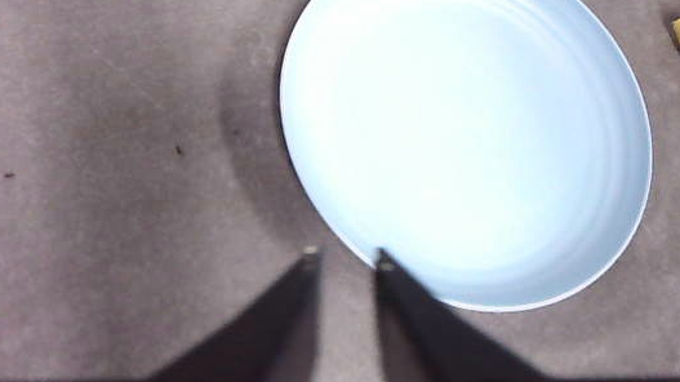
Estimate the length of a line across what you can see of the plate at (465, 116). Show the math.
True span ~ 21.0 cm
Edge pixels: (290, 38), (643, 208)
Apparent span = sqrt((643 - 290)**2 + (208 - 38)**2) = 392 px
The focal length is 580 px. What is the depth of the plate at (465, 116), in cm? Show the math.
Distance from the camera = focal length * true span / apparent span = 580 * 21.0 / 392 = 31.1 cm
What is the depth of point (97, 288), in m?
0.261
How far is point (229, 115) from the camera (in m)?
0.302
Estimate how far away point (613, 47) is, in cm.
35.2
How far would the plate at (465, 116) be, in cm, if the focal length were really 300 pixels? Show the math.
Distance from the camera = focal length * true span / apparent span = 300 * 21.0 / 392 = 16.1 cm
